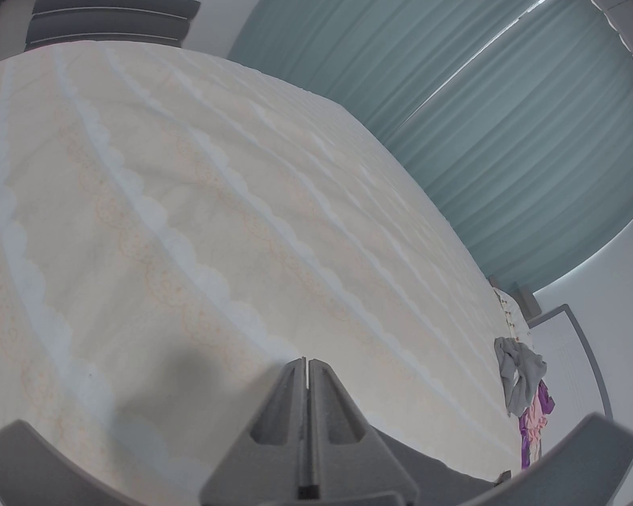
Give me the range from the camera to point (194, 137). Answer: ~15.8cm
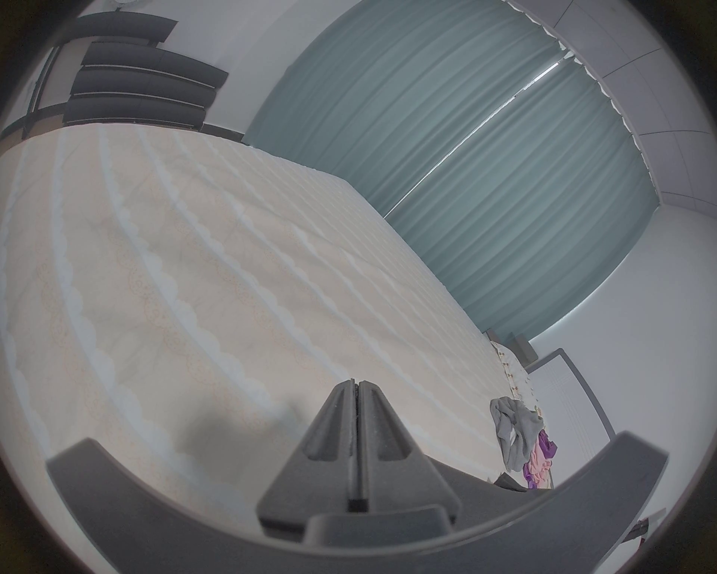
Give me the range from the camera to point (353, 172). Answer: ~143.3cm
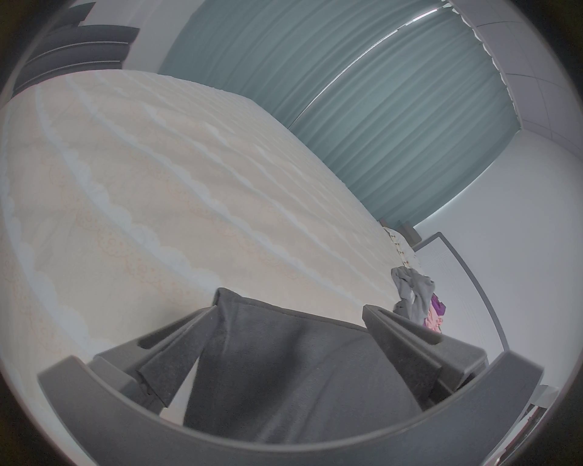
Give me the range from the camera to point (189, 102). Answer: ~26.0cm
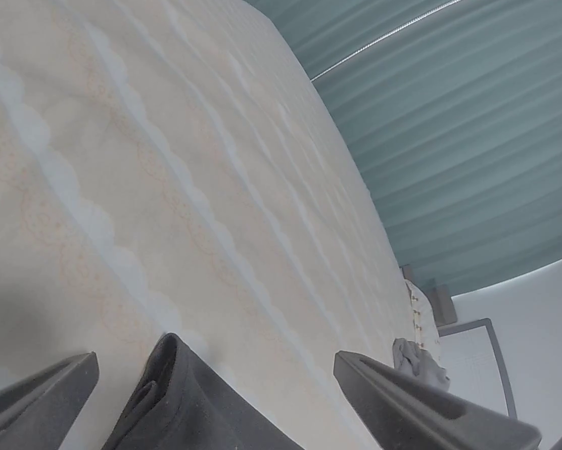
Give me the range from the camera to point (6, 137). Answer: ~7.2cm
